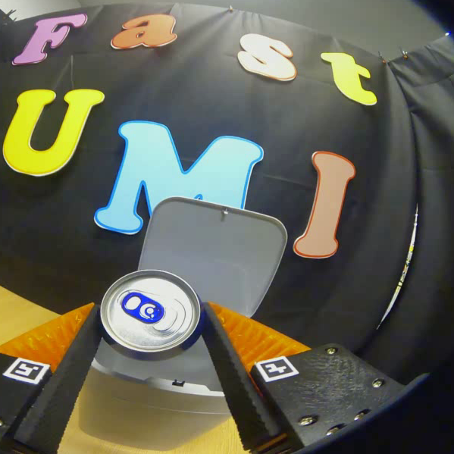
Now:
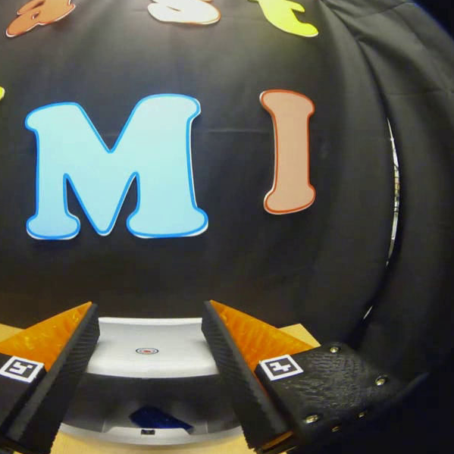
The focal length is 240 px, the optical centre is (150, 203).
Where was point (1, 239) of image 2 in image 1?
[65, 219]
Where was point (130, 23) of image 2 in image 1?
[221, 65]
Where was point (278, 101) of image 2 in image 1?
[326, 162]
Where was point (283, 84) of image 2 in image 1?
[334, 146]
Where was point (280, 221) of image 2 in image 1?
[302, 263]
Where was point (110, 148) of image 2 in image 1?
[185, 170]
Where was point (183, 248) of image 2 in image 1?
hidden
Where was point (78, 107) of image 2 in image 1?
[166, 129]
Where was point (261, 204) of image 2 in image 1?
[291, 245]
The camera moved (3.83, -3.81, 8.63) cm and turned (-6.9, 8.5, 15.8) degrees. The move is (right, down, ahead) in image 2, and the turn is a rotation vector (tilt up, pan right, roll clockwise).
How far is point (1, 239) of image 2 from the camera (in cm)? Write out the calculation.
Same point in image 1: (65, 219)
Lens distortion: too large to triangulate
Depth ~ 45.2 cm
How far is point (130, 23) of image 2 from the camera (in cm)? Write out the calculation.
Same point in image 1: (221, 65)
Lens distortion: too large to triangulate
Depth ~ 40.9 cm
